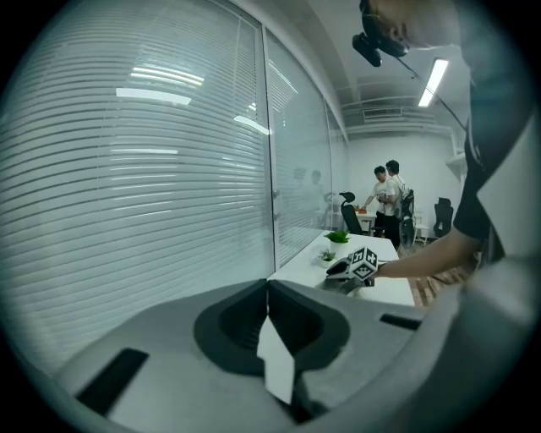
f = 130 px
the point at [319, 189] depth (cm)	104
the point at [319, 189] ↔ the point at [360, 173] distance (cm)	281
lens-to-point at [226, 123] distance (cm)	35
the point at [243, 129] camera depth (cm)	40
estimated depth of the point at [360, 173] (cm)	285
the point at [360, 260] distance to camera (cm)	33
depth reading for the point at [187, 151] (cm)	28
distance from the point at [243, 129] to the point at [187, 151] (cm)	22
